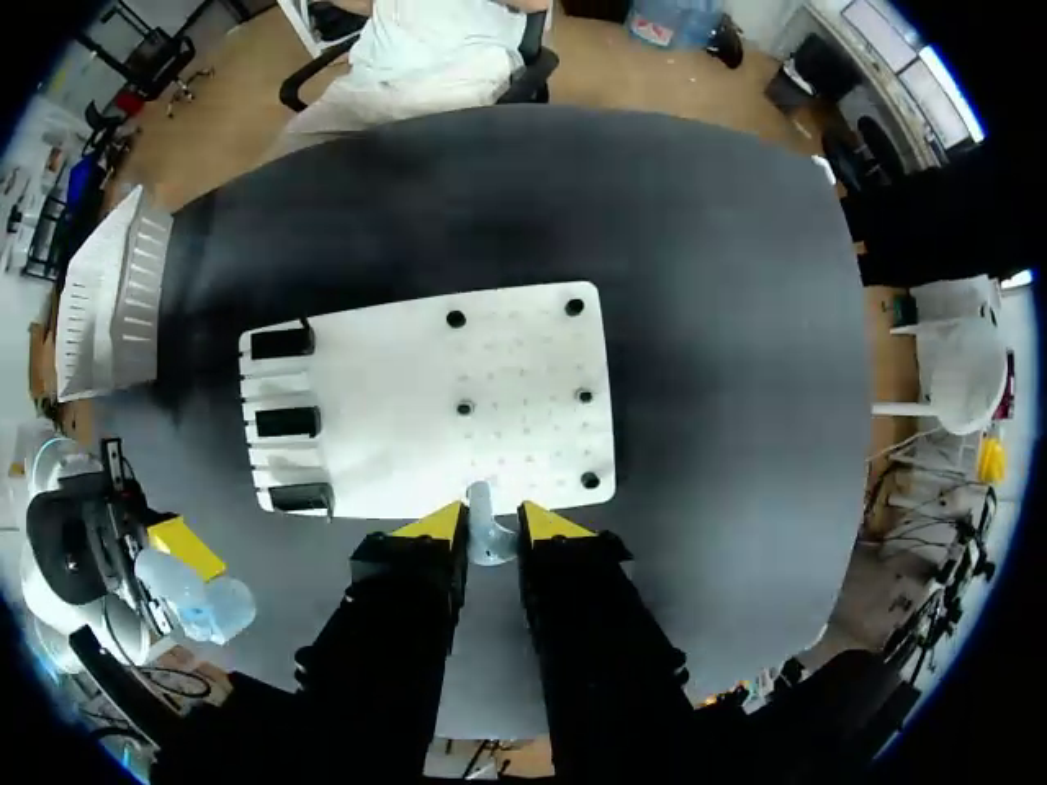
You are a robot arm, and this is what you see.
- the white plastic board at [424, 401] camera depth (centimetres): 23.6
